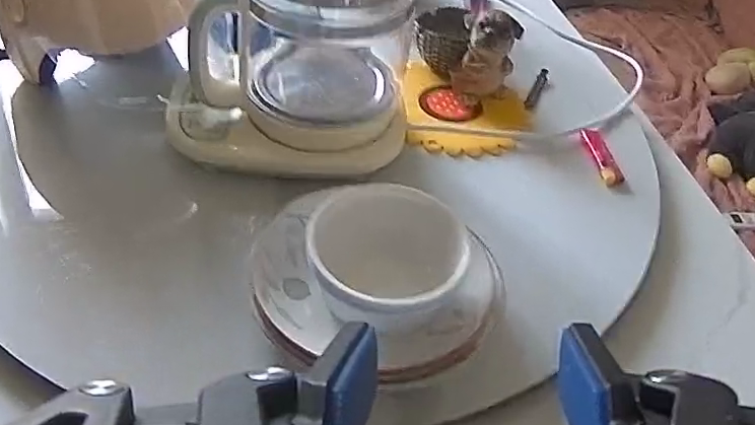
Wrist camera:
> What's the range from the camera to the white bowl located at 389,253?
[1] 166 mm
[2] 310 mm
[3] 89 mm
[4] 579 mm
[4] 579 mm
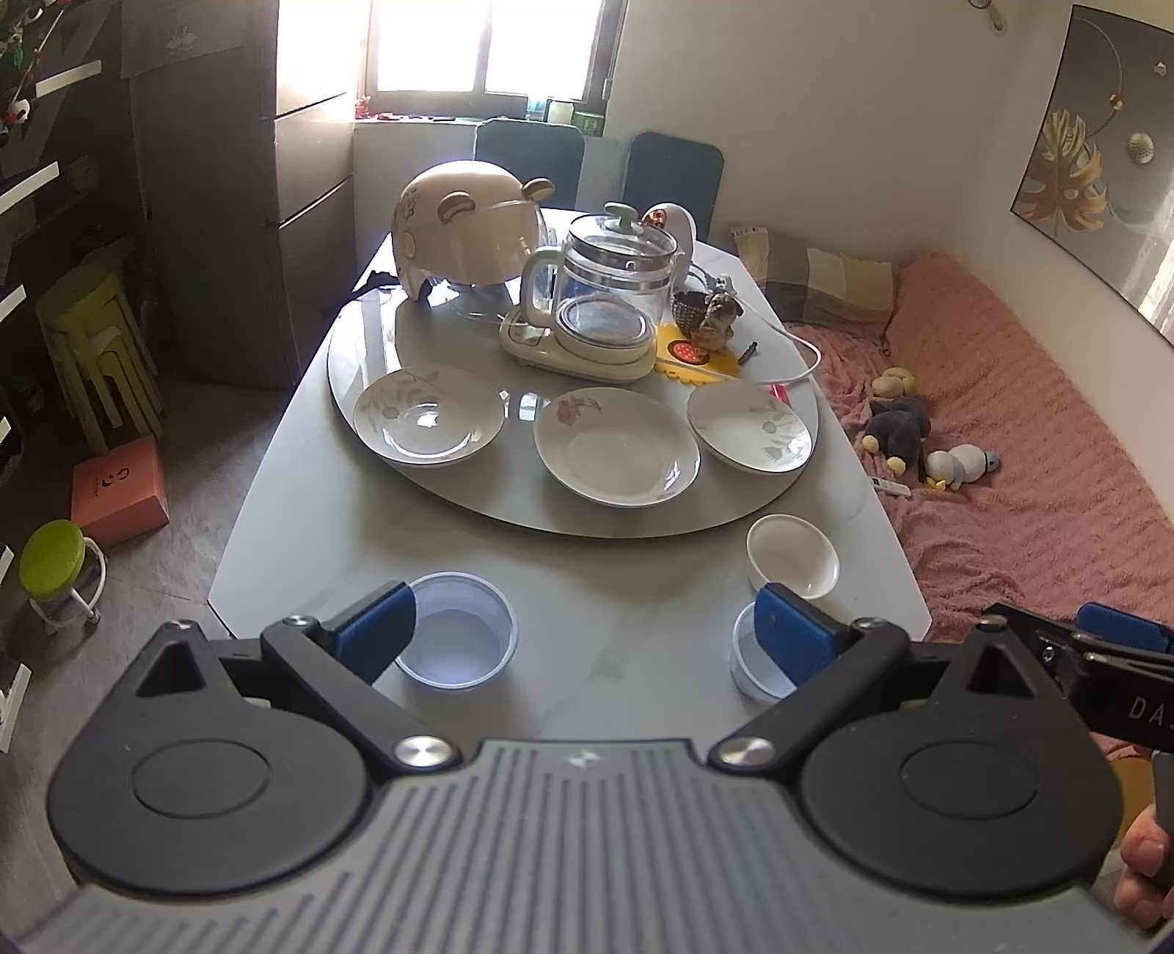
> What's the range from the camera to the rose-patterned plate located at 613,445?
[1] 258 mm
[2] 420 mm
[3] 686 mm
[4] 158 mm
[3] 686 mm
